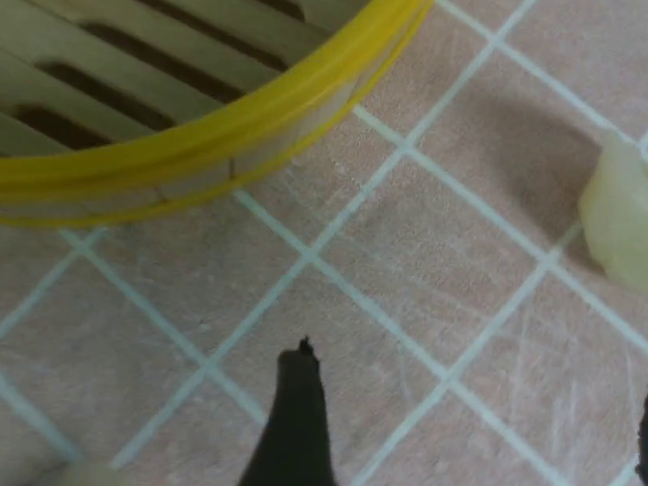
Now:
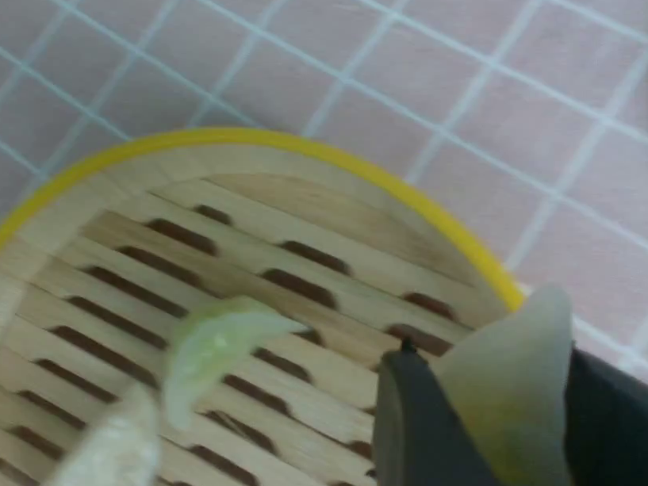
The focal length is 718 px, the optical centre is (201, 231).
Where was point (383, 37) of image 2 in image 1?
out of view
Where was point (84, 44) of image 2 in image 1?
out of view
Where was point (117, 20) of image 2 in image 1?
out of view
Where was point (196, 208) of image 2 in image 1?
out of view
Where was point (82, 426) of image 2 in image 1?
out of view
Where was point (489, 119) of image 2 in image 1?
out of view
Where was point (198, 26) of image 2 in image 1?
out of view
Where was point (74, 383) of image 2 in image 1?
out of view
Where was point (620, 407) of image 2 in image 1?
on the gripper
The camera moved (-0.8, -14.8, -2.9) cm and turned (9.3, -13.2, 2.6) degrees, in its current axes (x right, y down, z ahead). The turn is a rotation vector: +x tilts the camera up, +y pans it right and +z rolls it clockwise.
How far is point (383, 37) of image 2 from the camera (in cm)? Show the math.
Same point in image 1: out of view, so can't triangulate
Estimated depth ≈ 32.2 cm
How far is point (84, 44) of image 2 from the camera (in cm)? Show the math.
Same point in image 1: out of view, so can't triangulate
Estimated depth ≈ 37.3 cm
